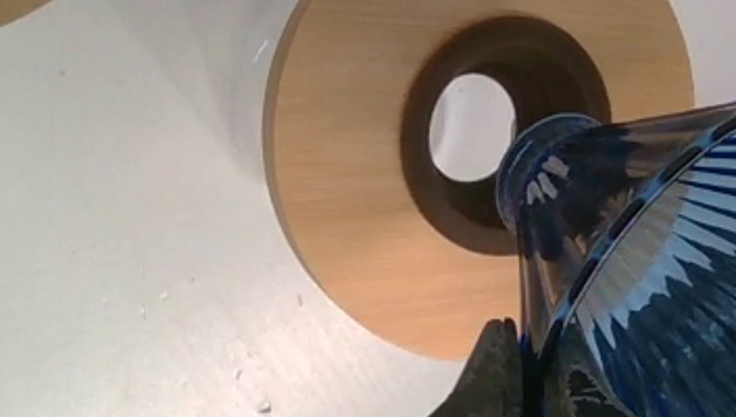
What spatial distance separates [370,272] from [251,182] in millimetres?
146

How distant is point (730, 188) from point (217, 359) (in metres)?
0.246

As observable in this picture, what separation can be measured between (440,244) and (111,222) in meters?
0.160

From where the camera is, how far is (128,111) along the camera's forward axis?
0.337m

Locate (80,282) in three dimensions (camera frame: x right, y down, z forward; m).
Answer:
(-0.099, 0.027, 0.343)

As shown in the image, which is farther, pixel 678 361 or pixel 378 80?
pixel 378 80

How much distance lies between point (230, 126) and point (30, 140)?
65mm

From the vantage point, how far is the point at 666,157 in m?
0.124

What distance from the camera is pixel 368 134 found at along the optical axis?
212 millimetres

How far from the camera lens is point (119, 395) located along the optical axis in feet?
1.163

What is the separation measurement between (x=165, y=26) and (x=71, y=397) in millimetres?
138

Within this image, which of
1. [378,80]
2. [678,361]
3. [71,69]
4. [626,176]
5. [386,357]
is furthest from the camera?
[386,357]

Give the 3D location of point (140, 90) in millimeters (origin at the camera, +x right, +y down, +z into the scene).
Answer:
(-77, -41, 336)

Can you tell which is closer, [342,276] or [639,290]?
[639,290]

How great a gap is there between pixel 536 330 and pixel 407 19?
0.104 meters

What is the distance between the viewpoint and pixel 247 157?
352 millimetres

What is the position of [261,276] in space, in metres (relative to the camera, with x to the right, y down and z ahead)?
(-0.039, 0.027, 0.364)

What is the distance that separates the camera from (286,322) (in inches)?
14.59

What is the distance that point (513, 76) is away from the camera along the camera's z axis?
233mm

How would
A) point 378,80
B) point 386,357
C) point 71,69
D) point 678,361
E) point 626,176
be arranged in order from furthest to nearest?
1. point 386,357
2. point 71,69
3. point 378,80
4. point 678,361
5. point 626,176

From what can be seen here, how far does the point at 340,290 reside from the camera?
217 millimetres

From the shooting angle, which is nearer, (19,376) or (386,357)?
(19,376)

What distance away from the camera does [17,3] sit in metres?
0.189
